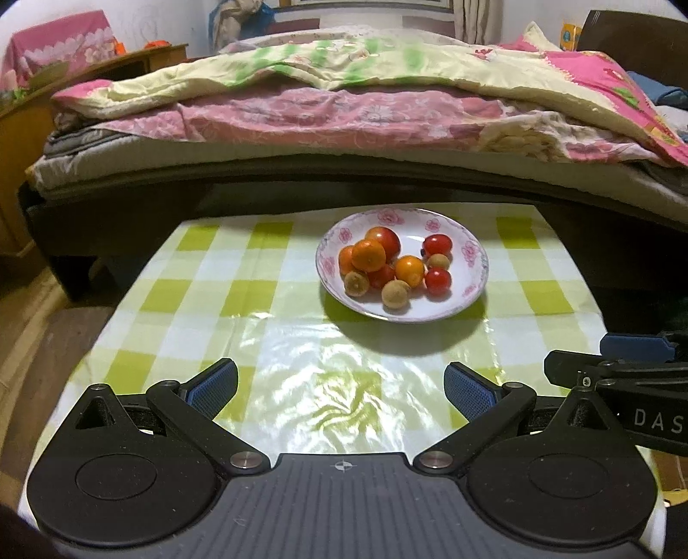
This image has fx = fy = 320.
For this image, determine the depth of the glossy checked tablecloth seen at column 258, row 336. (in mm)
304 millimetres

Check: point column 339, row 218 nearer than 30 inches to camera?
yes

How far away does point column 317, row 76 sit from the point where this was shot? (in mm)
383 millimetres

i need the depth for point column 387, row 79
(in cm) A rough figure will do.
36 centimetres

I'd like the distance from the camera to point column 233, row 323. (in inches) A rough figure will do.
12 inches

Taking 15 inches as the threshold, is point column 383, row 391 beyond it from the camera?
no

